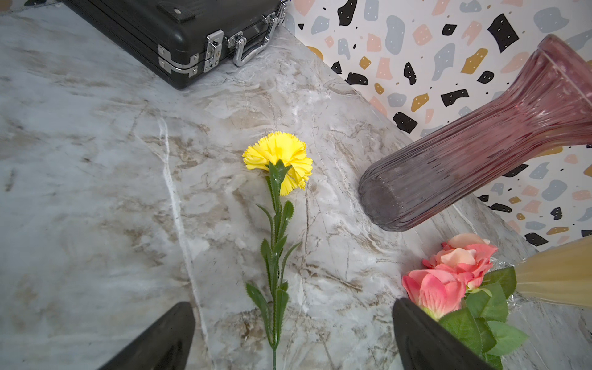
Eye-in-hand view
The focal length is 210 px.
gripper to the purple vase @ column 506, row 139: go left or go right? right
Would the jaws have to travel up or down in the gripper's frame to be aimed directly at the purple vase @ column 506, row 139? up
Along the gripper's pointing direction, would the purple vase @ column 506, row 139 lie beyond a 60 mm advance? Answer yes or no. yes
